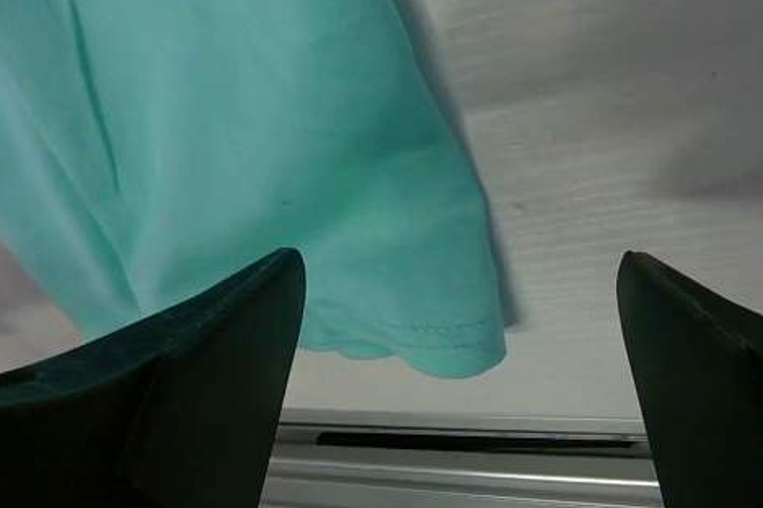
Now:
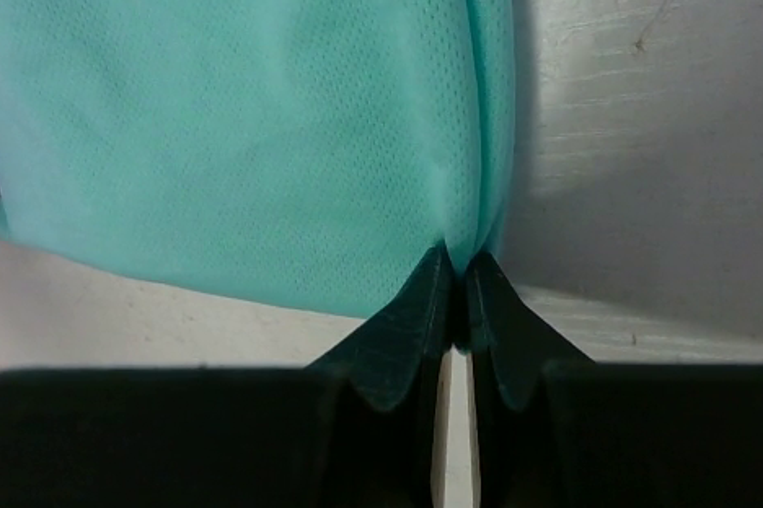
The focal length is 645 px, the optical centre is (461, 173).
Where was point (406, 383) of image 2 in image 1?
on the gripper
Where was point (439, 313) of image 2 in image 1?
on the gripper
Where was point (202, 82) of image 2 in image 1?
out of view
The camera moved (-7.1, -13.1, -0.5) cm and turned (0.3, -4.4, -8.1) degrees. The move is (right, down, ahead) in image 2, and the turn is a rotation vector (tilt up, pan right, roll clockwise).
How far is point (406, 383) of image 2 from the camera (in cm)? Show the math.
Same point in image 1: it moves with the camera, so can't triangulate
Depth by eye ≈ 7.3 cm
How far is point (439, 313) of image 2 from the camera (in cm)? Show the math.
Same point in image 1: it moves with the camera, so can't triangulate
Depth by eye ≈ 10.9 cm
